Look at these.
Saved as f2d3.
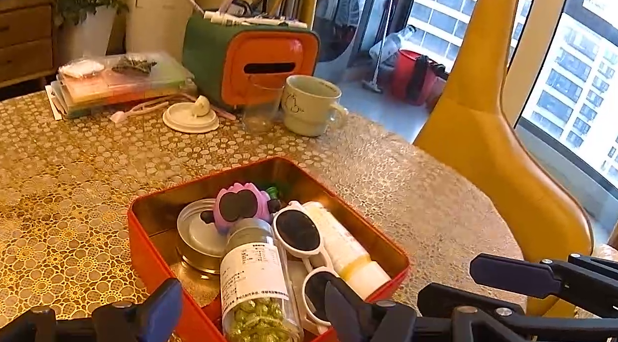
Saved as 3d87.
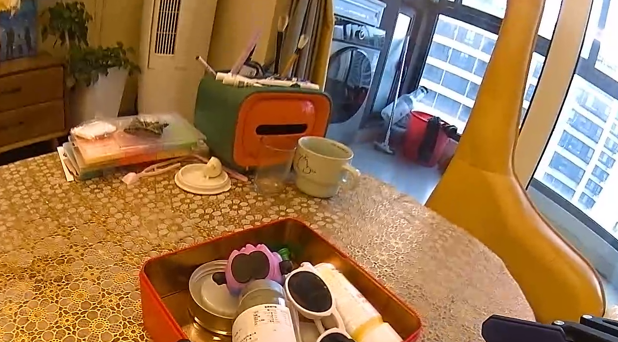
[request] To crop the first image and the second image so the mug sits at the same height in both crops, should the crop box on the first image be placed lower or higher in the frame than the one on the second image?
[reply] higher
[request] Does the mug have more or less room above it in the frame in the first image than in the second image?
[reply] less
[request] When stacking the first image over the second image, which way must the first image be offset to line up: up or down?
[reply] down
